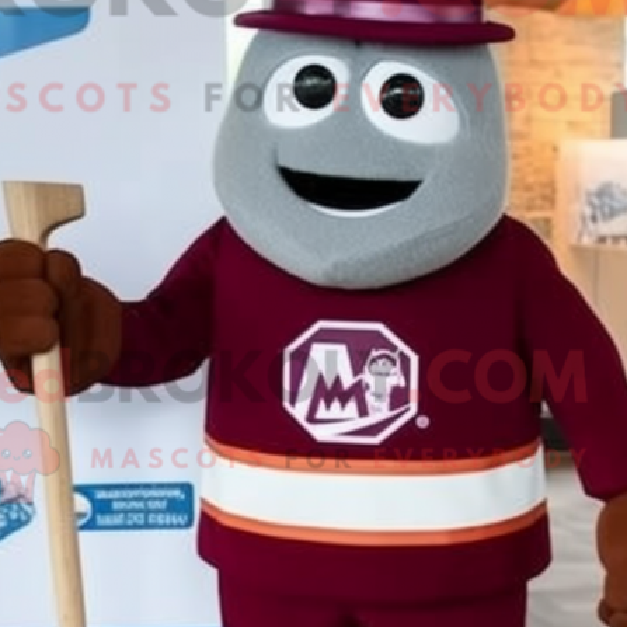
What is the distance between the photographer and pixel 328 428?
2130 mm

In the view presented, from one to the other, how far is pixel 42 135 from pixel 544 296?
3.99ft

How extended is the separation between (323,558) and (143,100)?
121 cm

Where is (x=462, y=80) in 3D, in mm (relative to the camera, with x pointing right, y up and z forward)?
(197, 309, 2141)

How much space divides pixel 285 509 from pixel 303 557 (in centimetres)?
7

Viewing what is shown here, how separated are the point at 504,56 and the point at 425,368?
4.21m

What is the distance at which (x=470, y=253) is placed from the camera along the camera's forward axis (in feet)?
7.11

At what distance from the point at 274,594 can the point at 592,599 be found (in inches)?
84.1

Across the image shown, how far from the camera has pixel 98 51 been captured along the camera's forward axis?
3.01 m

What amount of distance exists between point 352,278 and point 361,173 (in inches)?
5.4

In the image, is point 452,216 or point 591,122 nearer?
point 452,216

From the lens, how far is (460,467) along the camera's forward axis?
212 centimetres

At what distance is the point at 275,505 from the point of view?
2.16 m

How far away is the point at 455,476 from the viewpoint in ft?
6.95

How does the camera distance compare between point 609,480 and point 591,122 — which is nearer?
point 609,480

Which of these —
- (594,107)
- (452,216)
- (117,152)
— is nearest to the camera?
(452,216)

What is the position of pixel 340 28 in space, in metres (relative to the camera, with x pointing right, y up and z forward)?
(0.03, 0.37, 2.11)

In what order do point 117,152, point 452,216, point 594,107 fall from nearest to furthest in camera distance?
point 452,216 → point 117,152 → point 594,107

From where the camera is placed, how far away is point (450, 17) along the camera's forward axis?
2134mm

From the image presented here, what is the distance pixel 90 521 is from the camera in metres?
3.07

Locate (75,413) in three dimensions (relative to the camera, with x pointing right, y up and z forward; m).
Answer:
(-0.46, -0.19, 3.04)

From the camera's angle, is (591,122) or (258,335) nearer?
(258,335)

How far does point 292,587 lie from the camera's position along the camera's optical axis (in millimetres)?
2149
